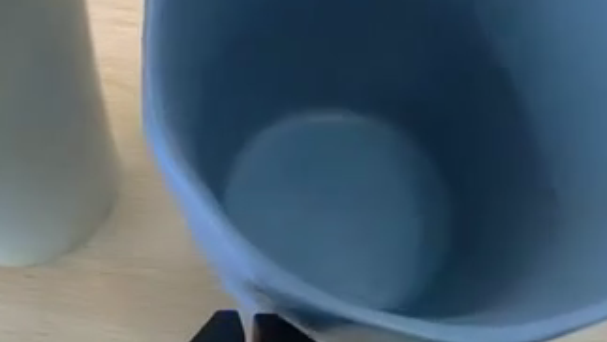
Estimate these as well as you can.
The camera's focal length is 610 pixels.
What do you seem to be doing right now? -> I seem to be gripping or reaching for the rim of a cup-like container.
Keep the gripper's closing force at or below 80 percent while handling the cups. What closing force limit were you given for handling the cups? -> 80 percent
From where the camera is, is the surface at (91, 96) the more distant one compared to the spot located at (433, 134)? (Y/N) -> N.
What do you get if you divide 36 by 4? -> Dividing 36 by 4 gives 9.
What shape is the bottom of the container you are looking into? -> It is round.
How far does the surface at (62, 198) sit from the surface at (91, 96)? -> The distance is about 27mm.
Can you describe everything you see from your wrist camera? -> I see the inside of a blue cup-like container, which looks empty, with dark gripper tips near its rim. To the left is a pale, smooth object with a rounded end, and the surface below looks like light wood.
